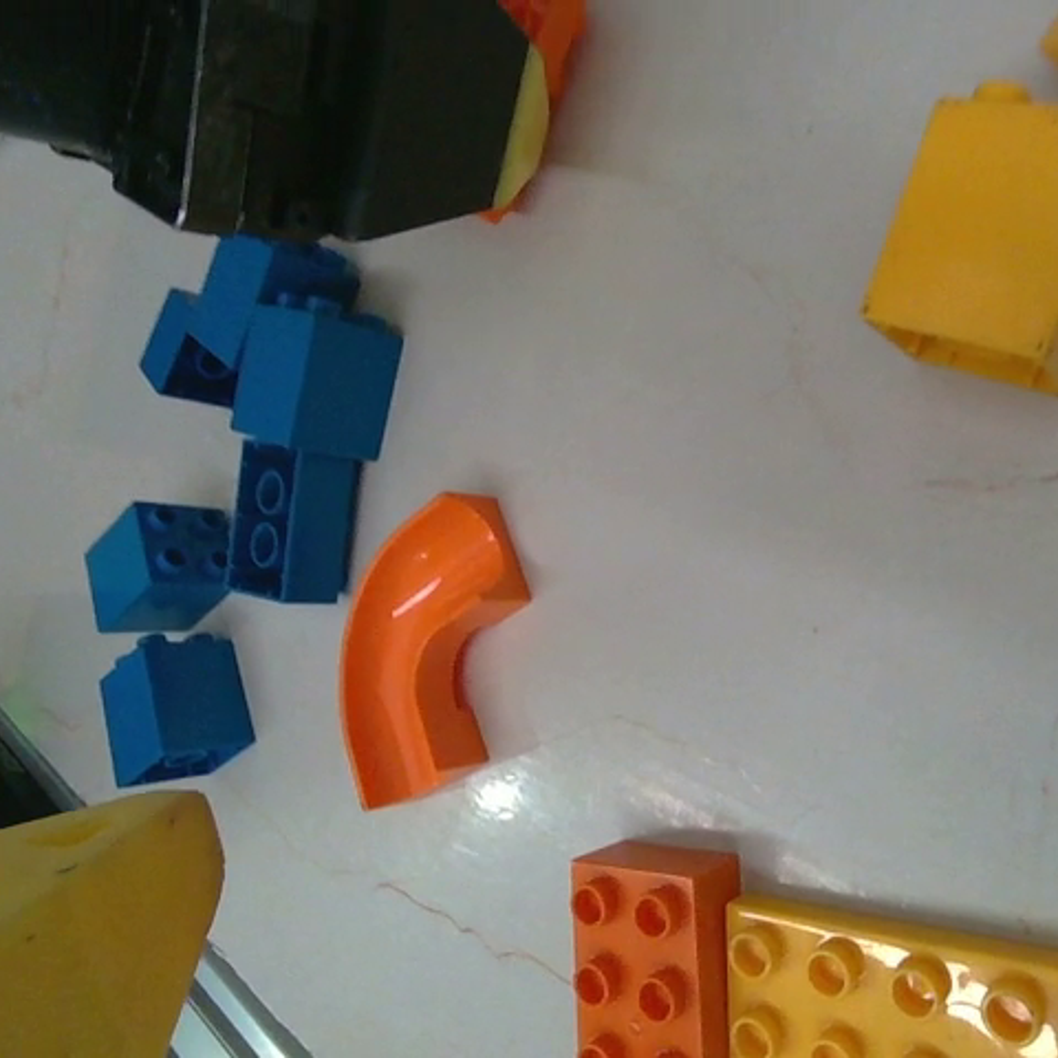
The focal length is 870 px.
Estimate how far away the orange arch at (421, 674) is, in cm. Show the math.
Actual size ≈ 8.7 cm
Endpoints: (387, 805), (469, 493)
Size in the image = √((469 - 387)² + (805 - 493)²) = 323 px
Depth = focal length × actual size / size in the image = 870 × 8.7 / 323 = 23.4 cm
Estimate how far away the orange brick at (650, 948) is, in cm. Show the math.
Actual size ≈ 3.3 cm
Endpoints: (574, 948), (726, 948)
Size in the image = 726 - 574 = 152 px
Depth = focal length × actual size / size in the image = 870 × 3.3 / 152 = 18.9 cm
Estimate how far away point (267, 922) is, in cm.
28.1
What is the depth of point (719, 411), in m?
0.20
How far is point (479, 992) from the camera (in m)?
0.23
